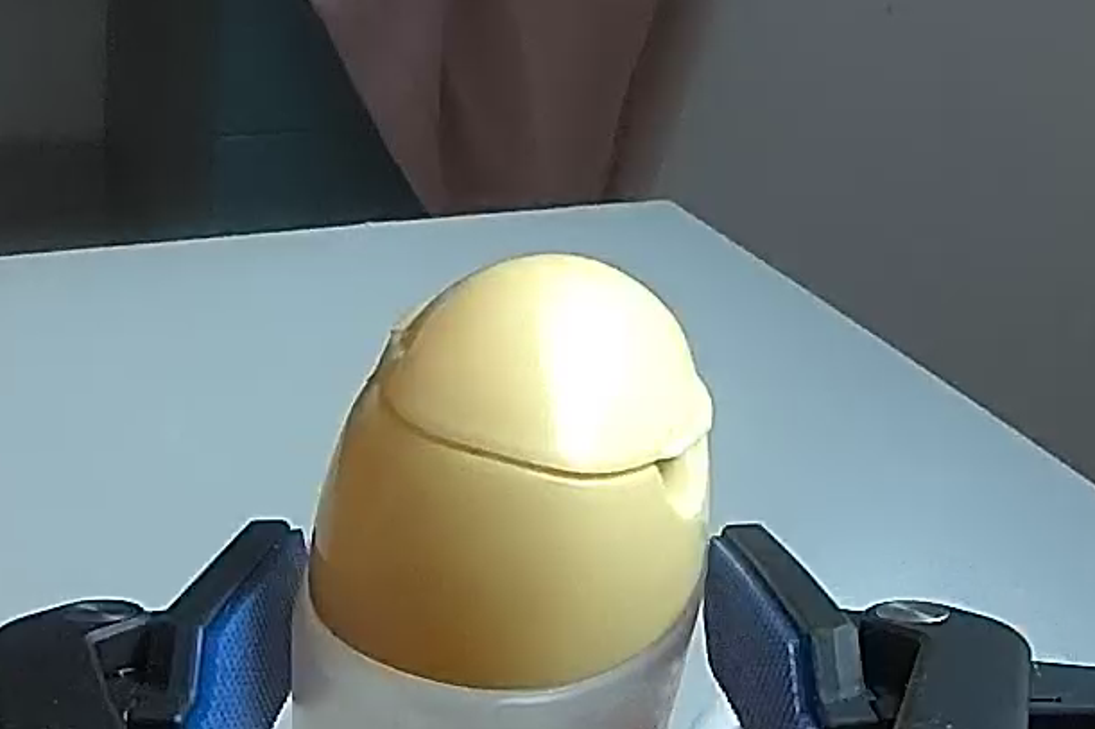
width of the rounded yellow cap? 0.034 meters
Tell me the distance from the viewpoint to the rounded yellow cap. 0.116 meters
